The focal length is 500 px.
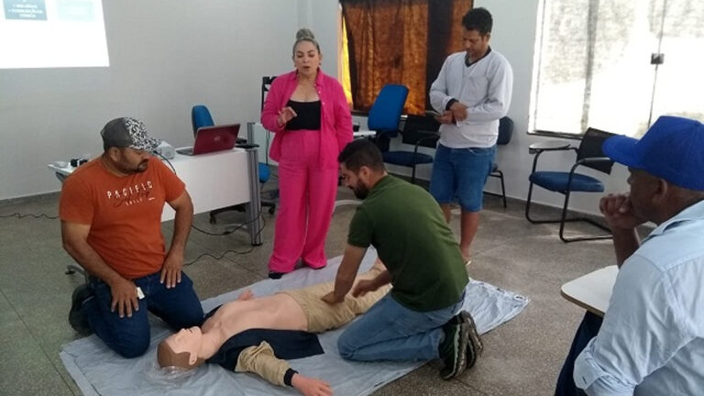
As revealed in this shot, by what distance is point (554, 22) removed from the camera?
4273mm

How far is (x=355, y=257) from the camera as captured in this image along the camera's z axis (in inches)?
79.3

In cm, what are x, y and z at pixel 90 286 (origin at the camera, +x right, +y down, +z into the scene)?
(-123, 42, 234)

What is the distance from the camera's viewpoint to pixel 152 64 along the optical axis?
17.3ft

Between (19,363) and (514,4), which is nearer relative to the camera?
(19,363)

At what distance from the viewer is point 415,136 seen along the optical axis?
521 centimetres

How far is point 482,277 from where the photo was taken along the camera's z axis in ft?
10.2

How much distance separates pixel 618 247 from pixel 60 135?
5002mm

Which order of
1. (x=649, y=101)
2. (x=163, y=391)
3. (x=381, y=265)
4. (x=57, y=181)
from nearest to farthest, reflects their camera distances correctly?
(x=163, y=391) → (x=381, y=265) → (x=649, y=101) → (x=57, y=181)

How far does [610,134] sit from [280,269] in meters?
2.69

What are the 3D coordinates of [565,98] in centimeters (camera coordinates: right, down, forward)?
(187, -87, 435)

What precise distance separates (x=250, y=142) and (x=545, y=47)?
8.82 ft

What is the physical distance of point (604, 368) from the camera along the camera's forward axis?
98 centimetres

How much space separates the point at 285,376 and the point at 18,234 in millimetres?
3135

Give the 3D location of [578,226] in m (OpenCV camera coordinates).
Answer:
(1.85, 0.24, 4.06)

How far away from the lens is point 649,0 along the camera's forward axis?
3746 millimetres

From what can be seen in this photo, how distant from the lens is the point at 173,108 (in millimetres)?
5488

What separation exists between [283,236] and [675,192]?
238 cm

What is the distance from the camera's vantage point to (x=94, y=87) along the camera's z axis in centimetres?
493

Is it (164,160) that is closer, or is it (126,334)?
(126,334)

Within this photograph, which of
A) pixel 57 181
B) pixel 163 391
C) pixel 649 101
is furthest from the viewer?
pixel 57 181

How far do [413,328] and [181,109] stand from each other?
14.3 feet
